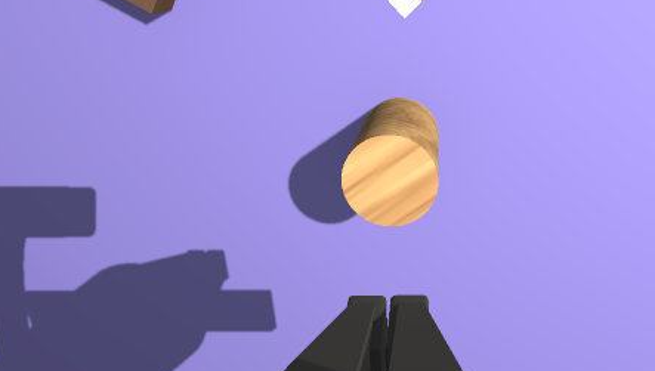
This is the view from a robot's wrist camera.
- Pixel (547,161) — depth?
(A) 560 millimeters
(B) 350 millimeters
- (B)
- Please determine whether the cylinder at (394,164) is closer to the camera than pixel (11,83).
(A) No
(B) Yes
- (B)
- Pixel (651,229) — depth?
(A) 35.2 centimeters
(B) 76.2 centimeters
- (A)
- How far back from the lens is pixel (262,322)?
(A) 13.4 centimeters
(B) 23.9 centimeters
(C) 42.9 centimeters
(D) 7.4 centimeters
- (C)
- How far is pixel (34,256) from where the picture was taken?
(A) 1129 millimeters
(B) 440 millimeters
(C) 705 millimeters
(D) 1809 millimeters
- (B)
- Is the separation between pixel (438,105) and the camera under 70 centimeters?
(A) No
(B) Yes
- (B)
